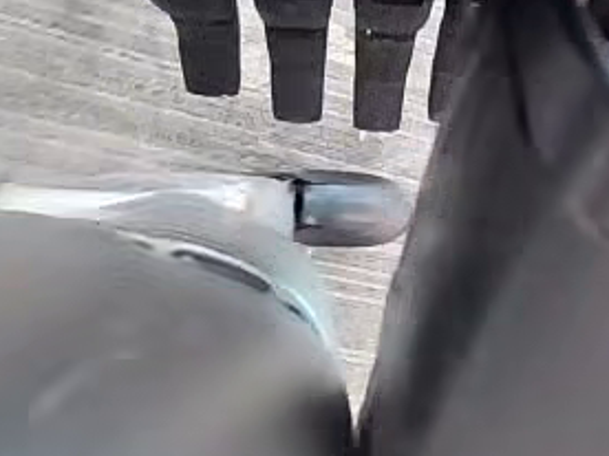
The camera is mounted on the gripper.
**Question:** In this picture, how far from the camera is the surface at <124, 254>? I need it in centimeters.
**Answer:** The surface at <124, 254> sits about 14.4 cm away.

**Question:** How much distance separates the camera from the surface at <515, 190>? I need it in centimeters.
**Answer:** 6.2 cm or so.

**Question:** From where the camera is, is the surface at <45, 364> the more distant one compared to the surface at <548, 402>? Write 1 for yes and 0 for no.
**Answer:** 1

**Question:** Can you tell how far the surface at <424, 448> is from the camera? I need it in centimeters.
**Answer:** The depth is 9.2 cm.

**Question:** I need to know which of the surface at <537, 294> and the surface at <340, 133> is farther from the camera.
**Answer:** The surface at <340, 133> is deeper.

**Question:** Measure how far the surface at <424, 448> and the surface at <340, 133> are from each other. I need it in centimeters.
**Answer:** Roughly 58.0 cm.

